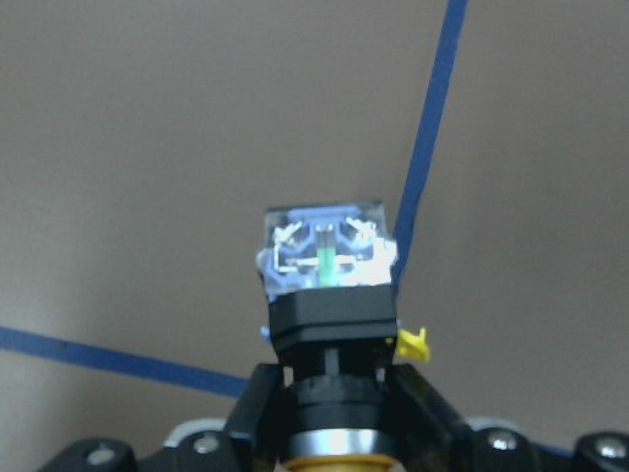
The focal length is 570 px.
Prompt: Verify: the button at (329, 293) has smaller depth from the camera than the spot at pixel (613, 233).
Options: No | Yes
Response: Yes

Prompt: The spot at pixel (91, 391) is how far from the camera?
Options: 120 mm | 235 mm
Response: 235 mm

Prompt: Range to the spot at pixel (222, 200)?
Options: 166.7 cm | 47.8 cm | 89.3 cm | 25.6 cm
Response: 25.6 cm

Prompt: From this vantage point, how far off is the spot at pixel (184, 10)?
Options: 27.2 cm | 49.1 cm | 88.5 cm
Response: 27.2 cm

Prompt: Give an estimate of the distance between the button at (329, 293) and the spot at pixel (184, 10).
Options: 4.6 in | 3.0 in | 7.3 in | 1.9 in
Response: 7.3 in

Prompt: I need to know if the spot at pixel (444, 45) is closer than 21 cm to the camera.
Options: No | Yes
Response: No

